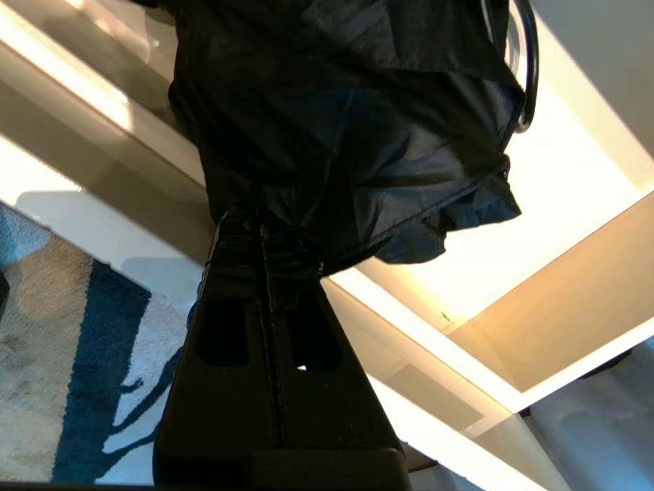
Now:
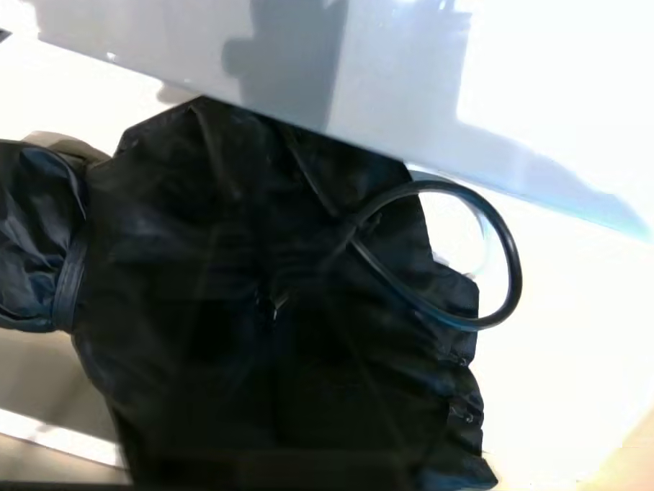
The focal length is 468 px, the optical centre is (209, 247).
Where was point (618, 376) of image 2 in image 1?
[537, 235]
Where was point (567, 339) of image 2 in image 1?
[522, 193]
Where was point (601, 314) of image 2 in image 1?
[553, 178]
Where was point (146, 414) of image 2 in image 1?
[256, 83]
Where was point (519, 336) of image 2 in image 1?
hidden
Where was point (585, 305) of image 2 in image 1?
[548, 166]
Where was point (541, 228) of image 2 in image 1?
[555, 84]
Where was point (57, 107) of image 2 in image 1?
out of view
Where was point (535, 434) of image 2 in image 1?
[462, 271]
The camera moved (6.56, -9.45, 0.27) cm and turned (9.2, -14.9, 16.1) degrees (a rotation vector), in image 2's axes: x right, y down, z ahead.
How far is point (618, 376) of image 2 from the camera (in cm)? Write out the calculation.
In image 1: (537, 235)
Lens distortion: small
Without the rotation = (537, 235) rotated by (-9.2, 14.9, -16.1) degrees = (748, 182)
Shift in y = 182 - 376 = -194 px
Pixels from centre = 182 - 247 = -65 px
Depth = (focal length * move down - pixels from centre * move ahead) / shift = (468 * (-9.45) - (-65) * 0.27) / (-194) = (-4422.6 - (-17.55)) / (-194) = -4405.05 / (-194) = 22.7 cm
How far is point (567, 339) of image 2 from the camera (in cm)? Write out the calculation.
In image 1: (522, 193)
Lens distortion: small
Without the rotation = (522, 193) rotated by (-9.2, 14.9, -16.1) degrees = (702, 141)
Shift in y = 141 - 339 = -198 px
Pixels from centre = 141 - 247 = -106 px
Depth = (focal length * move down - pixels from centre * move ahead) / shift = (468 * (-9.45) - (-106) * 0.27) / (-198) = (-4422.6 - (-28.62)) / (-198) = -4393.98 / (-198) = 22.2 cm
